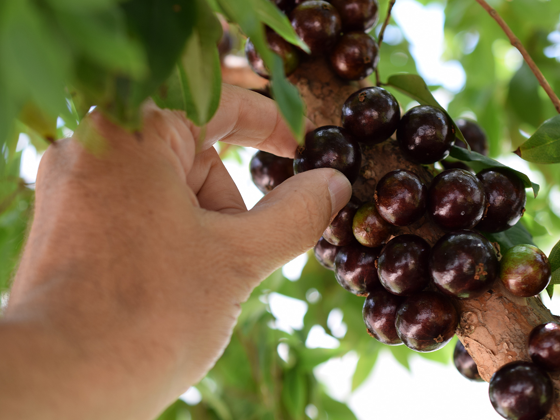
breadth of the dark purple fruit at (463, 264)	24 millimetres
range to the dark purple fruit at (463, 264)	230 millimetres
